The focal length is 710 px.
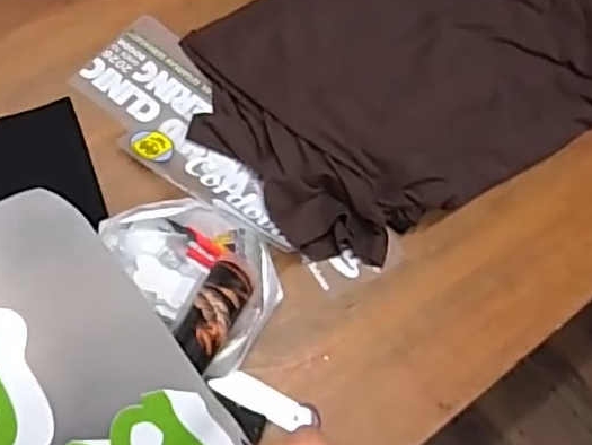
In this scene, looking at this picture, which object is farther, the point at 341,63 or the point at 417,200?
the point at 341,63

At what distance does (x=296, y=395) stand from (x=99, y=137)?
0.38 metres

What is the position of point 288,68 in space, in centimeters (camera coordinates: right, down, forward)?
(-1.1, -19.2, 88.0)

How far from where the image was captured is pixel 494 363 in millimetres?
821

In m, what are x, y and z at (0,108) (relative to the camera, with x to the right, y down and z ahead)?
(-0.369, -0.141, 0.845)

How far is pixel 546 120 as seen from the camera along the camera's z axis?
3.061 feet

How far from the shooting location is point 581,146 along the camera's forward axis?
0.94m

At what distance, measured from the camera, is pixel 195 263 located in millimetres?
791

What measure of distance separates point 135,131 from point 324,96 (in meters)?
0.24

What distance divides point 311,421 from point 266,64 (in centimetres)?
41.5

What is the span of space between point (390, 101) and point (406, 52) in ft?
0.26

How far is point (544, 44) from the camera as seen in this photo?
0.95m

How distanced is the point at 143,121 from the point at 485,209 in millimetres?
427

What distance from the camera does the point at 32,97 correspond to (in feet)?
2.82

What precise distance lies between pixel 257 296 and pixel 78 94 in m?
0.35

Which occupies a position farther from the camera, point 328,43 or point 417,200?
point 328,43

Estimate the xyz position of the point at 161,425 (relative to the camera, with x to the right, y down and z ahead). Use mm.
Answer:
(-48, 71, 257)

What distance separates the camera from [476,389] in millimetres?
804

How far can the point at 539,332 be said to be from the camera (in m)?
0.84

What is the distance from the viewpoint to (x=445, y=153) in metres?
0.90
